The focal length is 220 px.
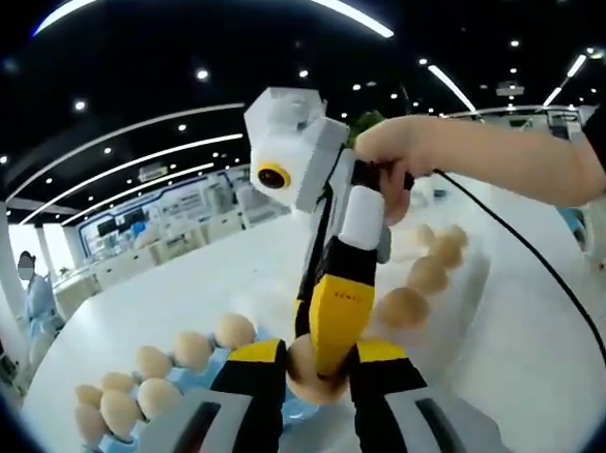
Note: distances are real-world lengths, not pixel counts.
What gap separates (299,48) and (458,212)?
3.387 m

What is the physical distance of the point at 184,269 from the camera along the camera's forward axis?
24.46 inches

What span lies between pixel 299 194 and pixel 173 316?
0.331m

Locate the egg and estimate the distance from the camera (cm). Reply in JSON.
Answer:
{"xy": [303, 364], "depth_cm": 9.4}

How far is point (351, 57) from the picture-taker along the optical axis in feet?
9.315

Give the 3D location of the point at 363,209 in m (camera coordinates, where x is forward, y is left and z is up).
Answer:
(0.112, -0.031, 0.009)

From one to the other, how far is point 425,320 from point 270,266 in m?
0.360

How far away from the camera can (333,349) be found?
91 millimetres

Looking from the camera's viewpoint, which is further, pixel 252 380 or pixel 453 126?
pixel 453 126

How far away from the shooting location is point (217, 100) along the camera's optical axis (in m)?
3.247

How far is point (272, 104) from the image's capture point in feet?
0.525

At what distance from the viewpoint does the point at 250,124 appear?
12.471ft

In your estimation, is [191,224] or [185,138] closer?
[191,224]

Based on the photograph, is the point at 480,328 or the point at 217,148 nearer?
the point at 480,328

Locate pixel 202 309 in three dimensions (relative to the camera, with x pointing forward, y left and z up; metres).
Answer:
(0.332, 0.175, -0.141)

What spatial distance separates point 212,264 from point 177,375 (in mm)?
489

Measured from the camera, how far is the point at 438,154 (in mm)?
158

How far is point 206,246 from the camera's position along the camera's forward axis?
2.867 ft
